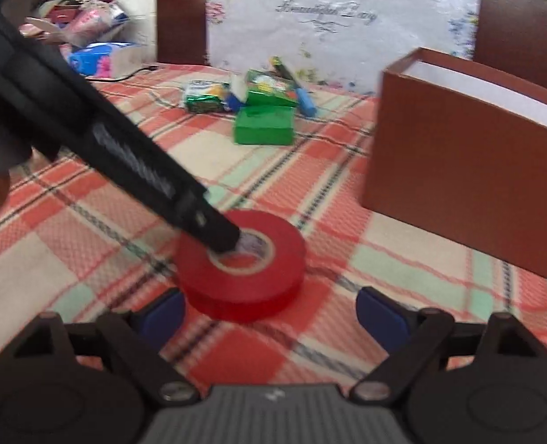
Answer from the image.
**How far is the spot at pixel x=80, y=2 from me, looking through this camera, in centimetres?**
Close to 58.0 centimetres.

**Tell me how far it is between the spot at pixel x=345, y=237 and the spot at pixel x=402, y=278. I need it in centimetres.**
Looks like 4.7 centimetres.

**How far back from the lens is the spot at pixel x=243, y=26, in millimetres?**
Somewhere near 524 millimetres.

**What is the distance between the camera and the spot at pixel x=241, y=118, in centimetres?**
It's roughly 32.0 centimetres from the lens.

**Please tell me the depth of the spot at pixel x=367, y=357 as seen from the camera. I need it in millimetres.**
Depth: 144 millimetres.

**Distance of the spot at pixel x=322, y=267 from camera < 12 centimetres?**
No.

